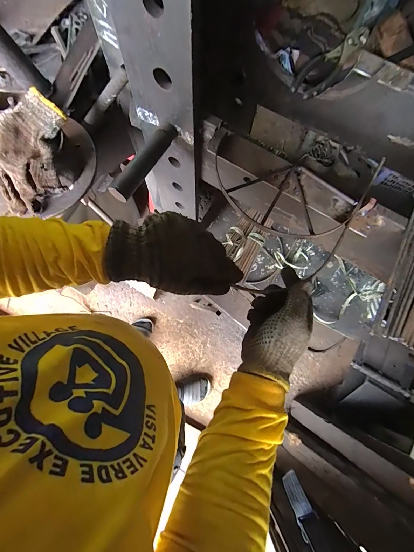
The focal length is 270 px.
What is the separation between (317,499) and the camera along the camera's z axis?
92.2 cm

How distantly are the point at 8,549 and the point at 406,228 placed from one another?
0.527 m

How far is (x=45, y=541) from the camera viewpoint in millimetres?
145

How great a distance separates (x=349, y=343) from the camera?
1289mm

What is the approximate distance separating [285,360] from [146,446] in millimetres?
173

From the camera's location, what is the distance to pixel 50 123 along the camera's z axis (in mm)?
462

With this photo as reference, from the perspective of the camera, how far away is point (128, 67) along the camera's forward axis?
41.5cm

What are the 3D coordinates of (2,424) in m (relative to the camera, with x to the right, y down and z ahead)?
(-0.137, 0.100, 0.184)

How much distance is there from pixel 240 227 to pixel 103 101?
0.619 m

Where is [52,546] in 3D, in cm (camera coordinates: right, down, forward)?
(-8.2, 14.4, 14.6)

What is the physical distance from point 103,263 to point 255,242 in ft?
2.458

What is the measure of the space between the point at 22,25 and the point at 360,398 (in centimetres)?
158.8

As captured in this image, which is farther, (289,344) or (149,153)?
(149,153)

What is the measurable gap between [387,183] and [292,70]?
4.113 feet

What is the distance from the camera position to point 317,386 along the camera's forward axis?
1242 millimetres

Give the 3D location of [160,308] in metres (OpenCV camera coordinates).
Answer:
(-0.223, 0.155, 1.326)

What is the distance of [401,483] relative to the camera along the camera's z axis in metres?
0.722

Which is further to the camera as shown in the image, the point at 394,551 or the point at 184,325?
the point at 184,325

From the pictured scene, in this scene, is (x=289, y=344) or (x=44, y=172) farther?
(x=44, y=172)

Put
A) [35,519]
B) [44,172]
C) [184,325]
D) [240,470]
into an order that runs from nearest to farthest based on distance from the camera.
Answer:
[35,519]
[240,470]
[44,172]
[184,325]

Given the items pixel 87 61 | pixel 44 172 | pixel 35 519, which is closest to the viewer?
pixel 35 519

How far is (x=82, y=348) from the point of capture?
28.1cm

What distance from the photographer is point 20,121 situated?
0.464 metres
